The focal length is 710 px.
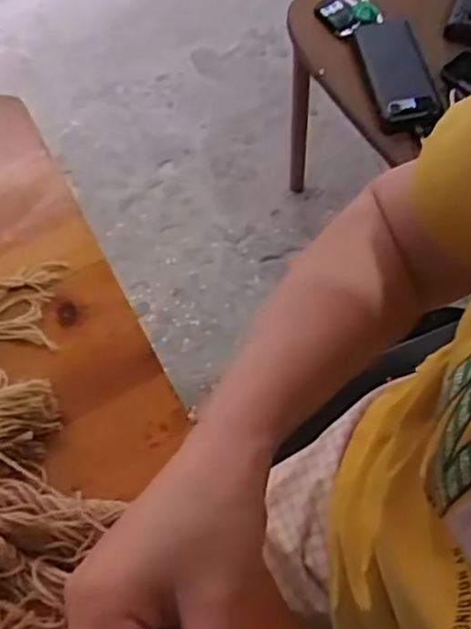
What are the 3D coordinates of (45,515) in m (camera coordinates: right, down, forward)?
(-0.099, 0.105, 0.362)

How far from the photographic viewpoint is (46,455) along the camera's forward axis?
39.6 centimetres

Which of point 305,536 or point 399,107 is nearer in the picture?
point 305,536

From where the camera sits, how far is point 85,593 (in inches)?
9.30

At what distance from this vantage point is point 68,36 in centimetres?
145.6

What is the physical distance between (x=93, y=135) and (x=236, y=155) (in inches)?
11.86

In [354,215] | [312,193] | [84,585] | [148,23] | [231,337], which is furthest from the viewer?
[148,23]

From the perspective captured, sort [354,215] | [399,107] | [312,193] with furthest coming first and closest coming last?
[312,193]
[399,107]
[354,215]

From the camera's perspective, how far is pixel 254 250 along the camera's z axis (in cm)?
124.6

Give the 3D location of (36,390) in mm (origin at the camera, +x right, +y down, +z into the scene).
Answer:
(-112, 43, 396)

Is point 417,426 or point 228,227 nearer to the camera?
point 417,426

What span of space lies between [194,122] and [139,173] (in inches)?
5.63

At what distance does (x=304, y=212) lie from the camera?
1.29 metres

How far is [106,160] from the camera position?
133.0cm

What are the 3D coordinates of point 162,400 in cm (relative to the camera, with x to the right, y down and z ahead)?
(-4.3, 5.0, 41.1)

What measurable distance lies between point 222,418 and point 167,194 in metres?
1.03

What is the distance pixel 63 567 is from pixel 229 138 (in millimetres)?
1068

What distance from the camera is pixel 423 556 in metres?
0.37

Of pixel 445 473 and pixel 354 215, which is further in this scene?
pixel 354 215

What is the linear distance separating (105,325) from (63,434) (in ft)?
0.23

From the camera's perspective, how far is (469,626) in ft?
1.07

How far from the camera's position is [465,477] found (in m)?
0.30

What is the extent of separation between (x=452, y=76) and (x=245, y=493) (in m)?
0.75
